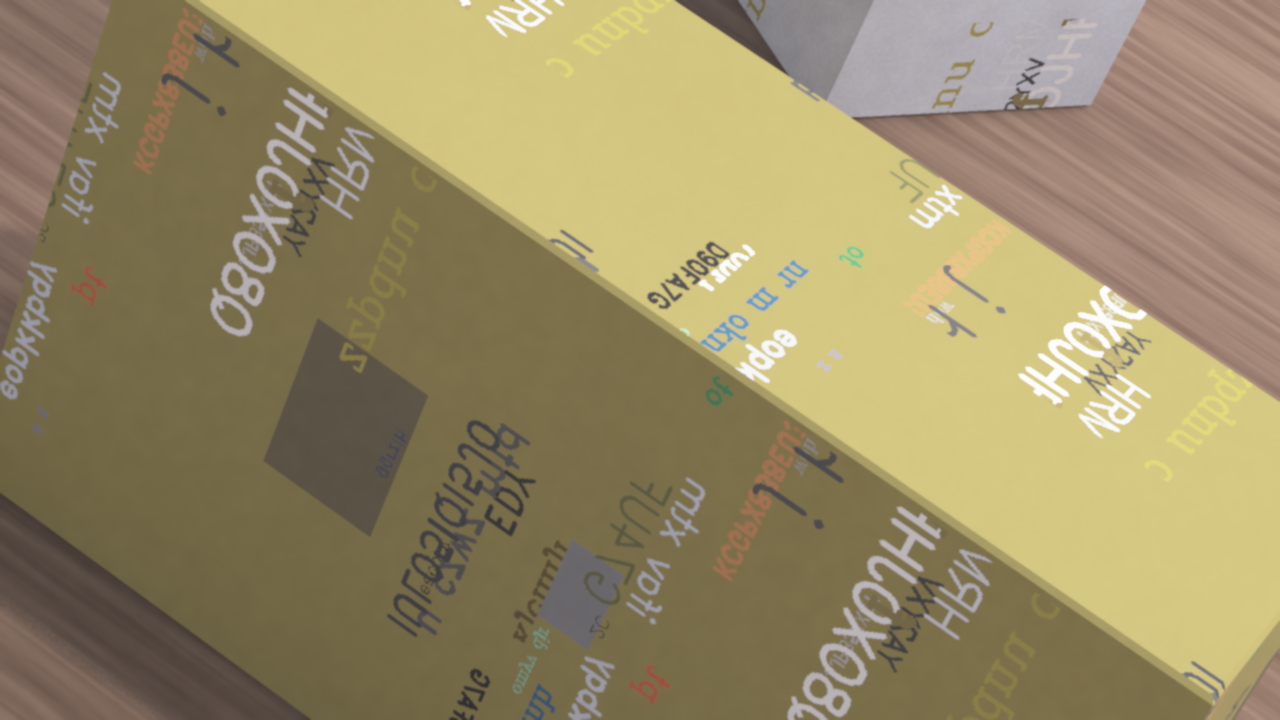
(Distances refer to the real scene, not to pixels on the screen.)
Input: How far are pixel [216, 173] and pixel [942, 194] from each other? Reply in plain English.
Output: Between pixel [216, 173] and pixel [942, 194], the distance is 105 millimeters.
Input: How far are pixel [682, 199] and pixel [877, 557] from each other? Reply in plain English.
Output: Between pixel [682, 199] and pixel [877, 557], the distance is 60 millimeters.
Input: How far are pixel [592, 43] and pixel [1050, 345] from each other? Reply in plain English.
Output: Between pixel [592, 43] and pixel [1050, 345], the distance is 80 millimeters.
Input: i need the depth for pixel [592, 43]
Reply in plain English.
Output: Pixel [592, 43] sits 565 millimeters from the camera.
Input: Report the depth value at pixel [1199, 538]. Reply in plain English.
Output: The camera's distance to pixel [1199, 538] comes out to 529 millimeters.
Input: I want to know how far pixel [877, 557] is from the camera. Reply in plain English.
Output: The image puts pixel [877, 557] at a depth of 523 millimeters.
